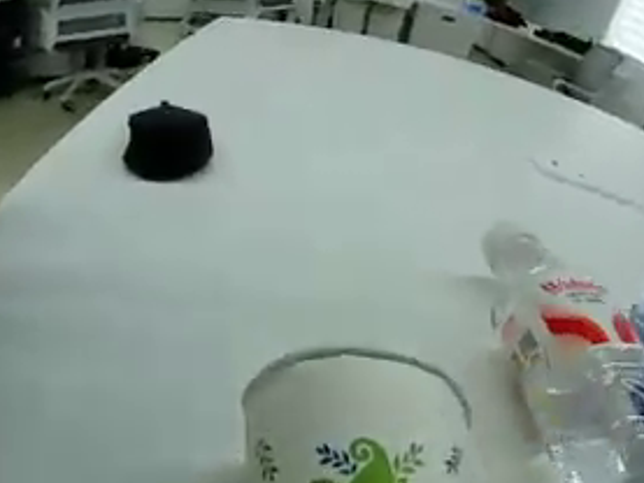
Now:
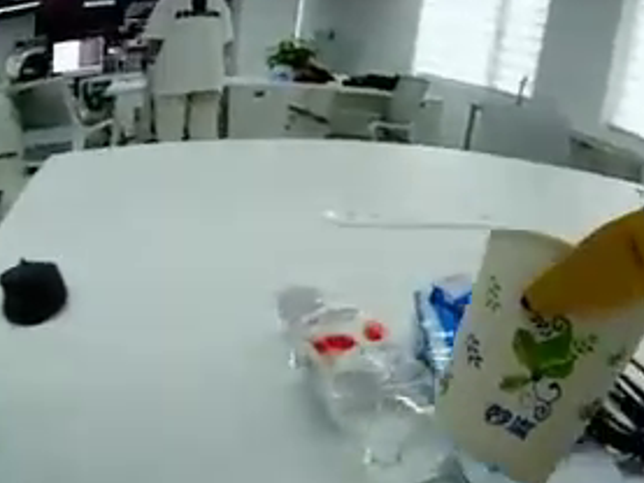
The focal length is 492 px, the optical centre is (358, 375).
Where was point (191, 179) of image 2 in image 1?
[378, 74]
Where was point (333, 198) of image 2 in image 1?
[534, 140]
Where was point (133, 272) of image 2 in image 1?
[300, 151]
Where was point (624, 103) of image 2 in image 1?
out of view
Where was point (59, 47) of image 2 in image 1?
out of view
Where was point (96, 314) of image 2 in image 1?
[244, 187]
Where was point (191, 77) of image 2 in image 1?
out of view
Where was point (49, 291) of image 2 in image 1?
[190, 146]
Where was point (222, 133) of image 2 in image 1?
[400, 47]
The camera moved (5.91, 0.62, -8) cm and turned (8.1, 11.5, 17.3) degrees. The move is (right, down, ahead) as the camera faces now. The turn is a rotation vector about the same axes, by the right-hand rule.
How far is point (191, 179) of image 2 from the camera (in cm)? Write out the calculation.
In image 1: (378, 74)
Lens distortion: too large to triangulate
Depth: about 71.9 cm
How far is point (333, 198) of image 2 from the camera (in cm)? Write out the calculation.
In image 1: (534, 140)
Lens distortion: too large to triangulate
Depth: about 69.6 cm
